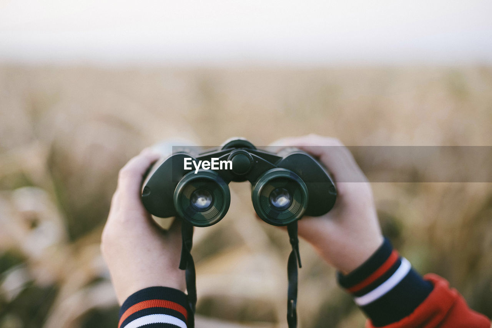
Query: How much jaw opening does the binocular lens @ (201, 198) require?
A. 24 millimetres B. 197 millimetres C. 49 millimetres D. 98 millimetres
Result: C. 49 millimetres
Query: How long do you think the binoculars @ (237, 162) is?
A. 782 millimetres B. 368 millimetres C. 173 millimetres
Result: C. 173 millimetres
Query: Estimate how far from the lens the binocular lens @ (201, 198) is.
A. 151 millimetres B. 76 millimetres C. 299 millimetres D. 38 millimetres
Result: C. 299 millimetres
